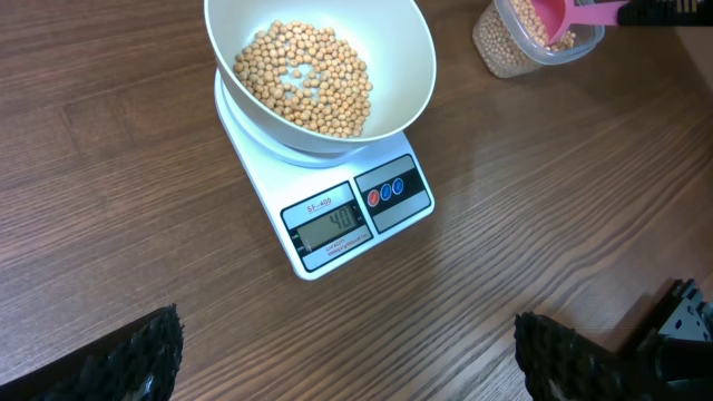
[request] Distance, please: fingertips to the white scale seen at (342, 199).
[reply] 216 millimeters
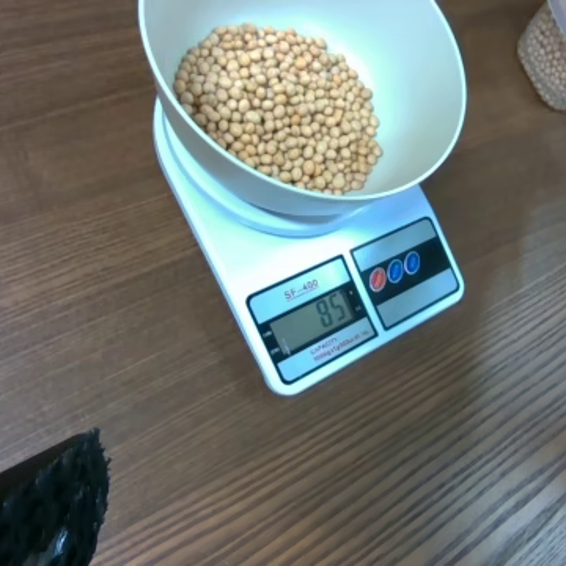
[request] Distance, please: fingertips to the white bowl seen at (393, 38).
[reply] 281 millimeters
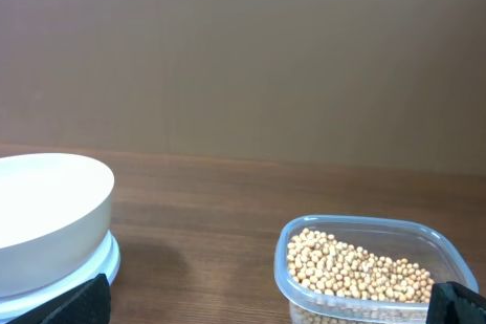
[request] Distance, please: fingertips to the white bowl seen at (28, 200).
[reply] 375 millimeters
